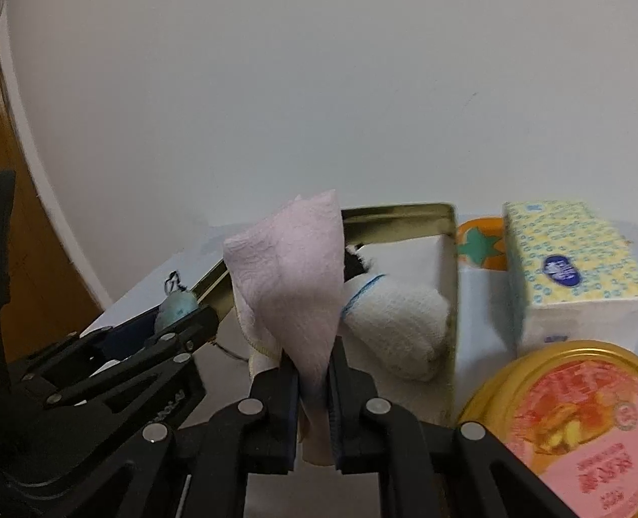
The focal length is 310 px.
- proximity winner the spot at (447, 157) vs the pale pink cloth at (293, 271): The pale pink cloth at (293, 271)
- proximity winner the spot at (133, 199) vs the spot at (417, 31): The spot at (417, 31)
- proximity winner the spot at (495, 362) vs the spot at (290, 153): The spot at (495, 362)
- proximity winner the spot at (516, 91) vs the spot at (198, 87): The spot at (516, 91)
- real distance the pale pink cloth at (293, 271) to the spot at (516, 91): 0.296 metres
